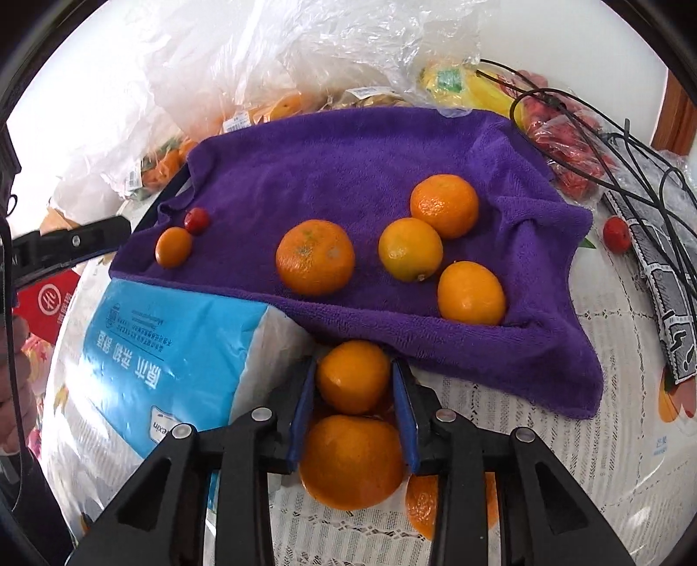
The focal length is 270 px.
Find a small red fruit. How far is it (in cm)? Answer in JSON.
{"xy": [197, 219], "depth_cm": 20.0}
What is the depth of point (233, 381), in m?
0.081
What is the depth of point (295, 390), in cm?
9.1
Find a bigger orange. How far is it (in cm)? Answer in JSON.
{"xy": [316, 258], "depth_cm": 13.1}
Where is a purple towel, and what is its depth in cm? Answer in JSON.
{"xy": [347, 167], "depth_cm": 21.1}
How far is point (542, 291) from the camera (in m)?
0.096
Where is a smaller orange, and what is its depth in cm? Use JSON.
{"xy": [444, 201], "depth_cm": 13.6}
